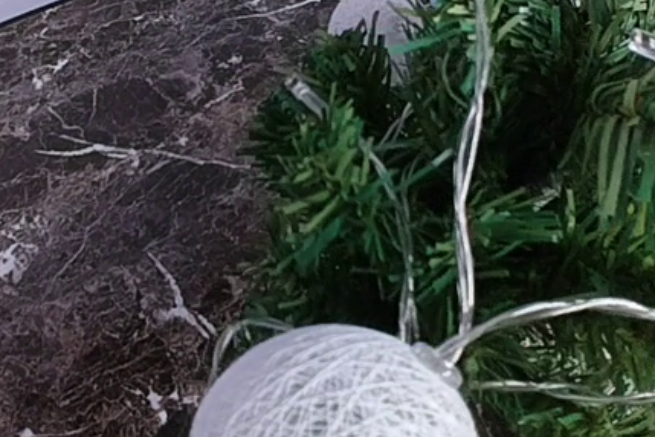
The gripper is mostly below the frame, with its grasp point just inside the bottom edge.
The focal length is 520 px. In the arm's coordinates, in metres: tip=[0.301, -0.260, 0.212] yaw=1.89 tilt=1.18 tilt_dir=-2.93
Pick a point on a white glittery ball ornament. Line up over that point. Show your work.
White glittery ball ornament: pixel (332, 420)
Going straight down, the gripper lands at: (334, 432)
Gap right in the image ~ -0.008 m
Gap up in the image ~ -0.005 m (measured in the arm's xy plane; from this camera angle, the point appears above the landing spot)
Image right, in the arm's axes = (cos(yaw), sin(yaw)) = (cos(1.89), sin(1.89)) = (-0.314, 0.949)
Image up, in the arm's axes = (-sin(yaw), cos(yaw)) = (-0.949, -0.314)
Move = gap right * image right + gap up * image up = -0.008 * (-0.314, 0.949) + (-0.005) * (-0.949, -0.314) = (0.007, -0.006) m
New position = tip + move = (0.301, -0.260) + (0.007, -0.006) = (0.308, -0.266) m
Length of the move = sqrt(0.007**2 + (-0.006)**2) = 0.009 m
Lined up to begin with (within 0.02 m)? 0.009 < 0.02, so yes
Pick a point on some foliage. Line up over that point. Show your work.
Foliage: pixel (611, 152)
Going straight down, the gripper lands at: (334, 432)
Gap right in the image ~ 0.042 m
Gap up in the image ~ 0.037 m
Image right, in the arm's axes = (cos(yaw), sin(yaw)) = (cos(1.89), sin(1.89)) = (-0.314, 0.949)
Image up, in the arm's axes = (-sin(yaw), cos(yaw)) = (-0.949, -0.314)
Move = gap right * image right + gap up * image up = 0.042 * (-0.314, 0.949) + 0.037 * (-0.949, -0.314) = (-0.048, 0.028) m
New position = tip + move = (0.301, -0.260) + (-0.048, 0.028) = (0.253, -0.232) m
Length of the move = sqrt((-0.048)**2 + 0.028**2) = 0.056 m
Lined up to begin with (within 0.02 m)? 0.056 >= 0.02, so no
